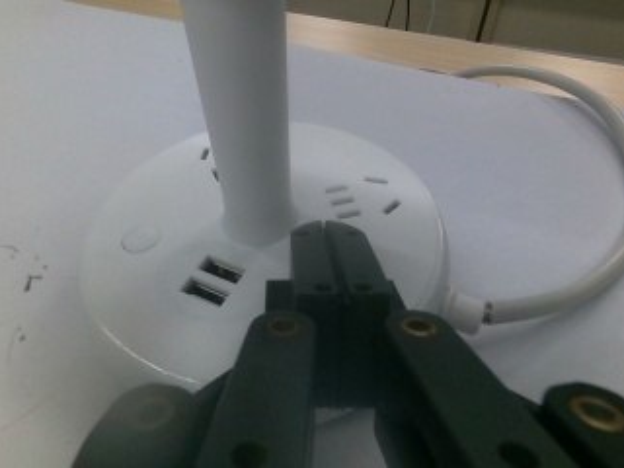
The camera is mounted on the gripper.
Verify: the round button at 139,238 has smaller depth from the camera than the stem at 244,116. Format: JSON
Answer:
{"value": false}
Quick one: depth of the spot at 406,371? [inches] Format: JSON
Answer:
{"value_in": 2.4}
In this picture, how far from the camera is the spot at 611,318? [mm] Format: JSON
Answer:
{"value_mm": 144}
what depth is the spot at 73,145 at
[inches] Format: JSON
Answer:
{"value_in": 8.5}
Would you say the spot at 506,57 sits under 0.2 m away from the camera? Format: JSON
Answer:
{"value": false}
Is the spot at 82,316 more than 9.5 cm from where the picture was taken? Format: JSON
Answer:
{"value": true}
